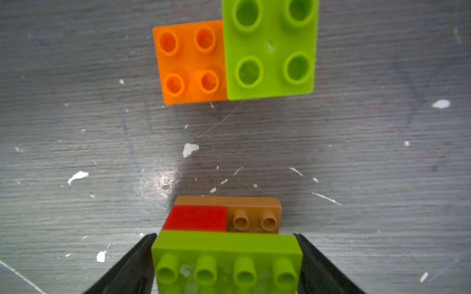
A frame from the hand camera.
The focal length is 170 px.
- With a barrier placed midway between the taller lime green square brick near (270, 48) and the orange square brick near (189, 62), which side of it in the image, left or right, would the arm reach to grab the taller lime green square brick near (270, 48)?
- Right.
- Which side of the taller lime green square brick near (270, 48) would I tap, right or left as seen in the image, to move it closer to the orange square brick near (189, 62)?
- Right.
